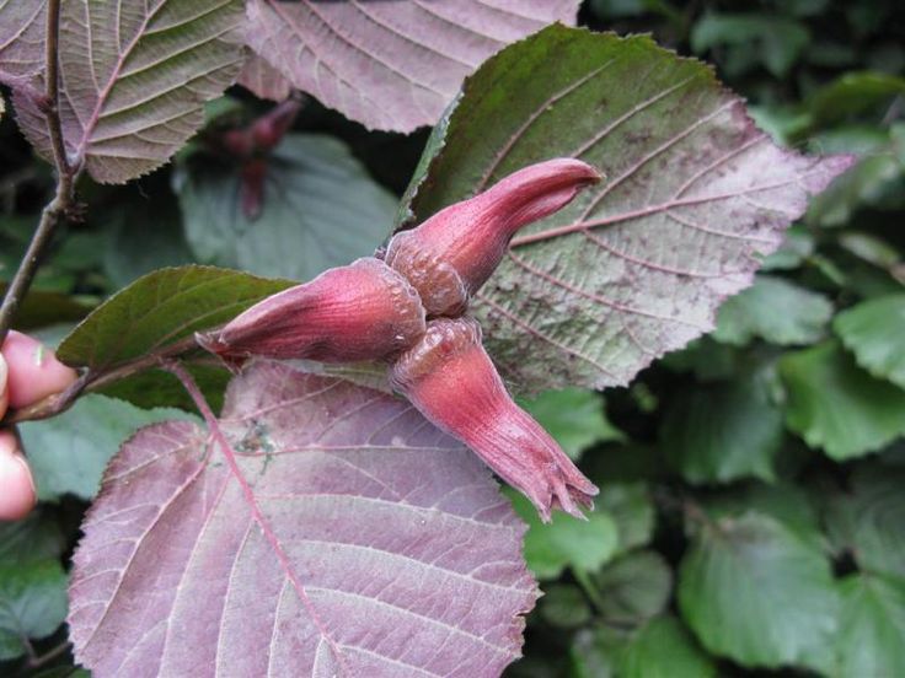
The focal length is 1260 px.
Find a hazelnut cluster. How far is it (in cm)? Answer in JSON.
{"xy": [430, 328], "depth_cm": 25.4}
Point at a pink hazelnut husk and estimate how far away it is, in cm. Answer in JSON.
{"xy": [327, 318], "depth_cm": 24.5}
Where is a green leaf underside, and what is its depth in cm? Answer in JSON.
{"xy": [625, 221], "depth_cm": 30.8}
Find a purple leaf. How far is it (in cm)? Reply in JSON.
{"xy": [301, 543], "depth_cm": 27.4}
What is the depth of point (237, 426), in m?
0.288
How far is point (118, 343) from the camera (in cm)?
28.1
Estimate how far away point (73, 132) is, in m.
0.291
